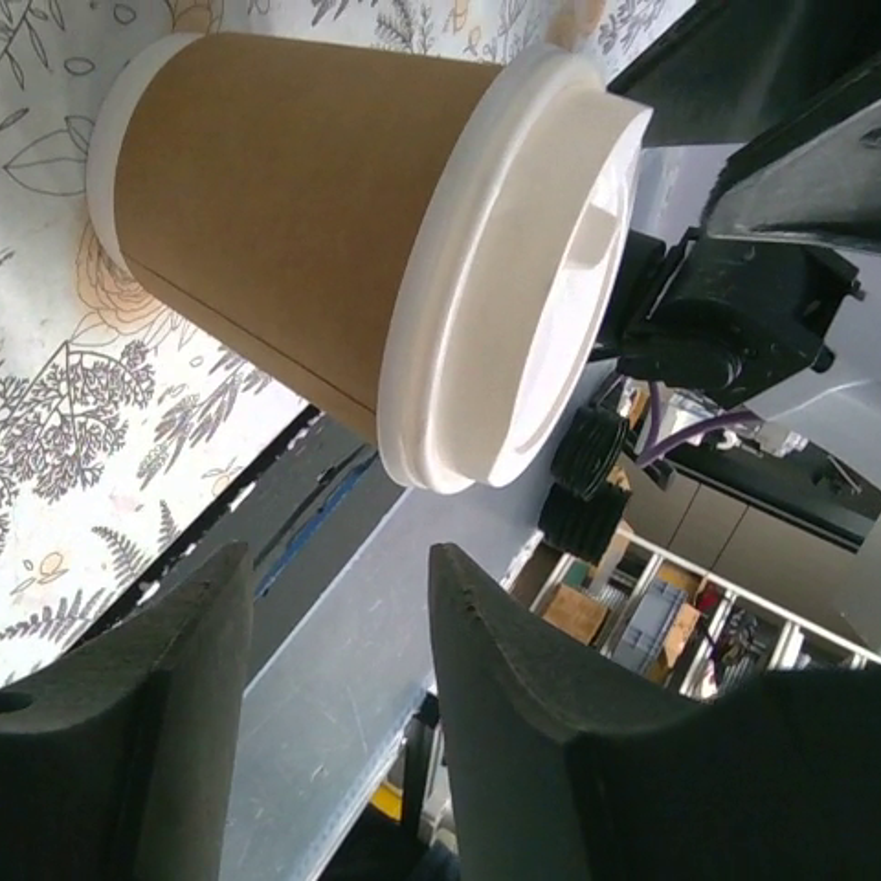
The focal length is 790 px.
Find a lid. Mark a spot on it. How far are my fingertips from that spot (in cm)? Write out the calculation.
Where the fingertips would meet: pixel (342, 548), depth: about 14.9 cm
Lid: pixel (520, 239), depth: about 12.2 cm
Forward = object depth - fingertip depth = 12.2 - 14.9 = -2.7 cm
Right of the fingertips: about 2.8 cm
Down from the fingertips: about -5.1 cm
Distance = sqrt(forward^2 + right^2 + down^2) = sqrt((-2.7)^2 + 2.8^2 + (-5.1)^2) = 6.4 cm
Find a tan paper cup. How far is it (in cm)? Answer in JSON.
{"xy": [358, 200], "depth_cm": 13.3}
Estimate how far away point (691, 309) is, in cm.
37.6
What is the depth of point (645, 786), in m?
0.05
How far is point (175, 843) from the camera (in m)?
0.08
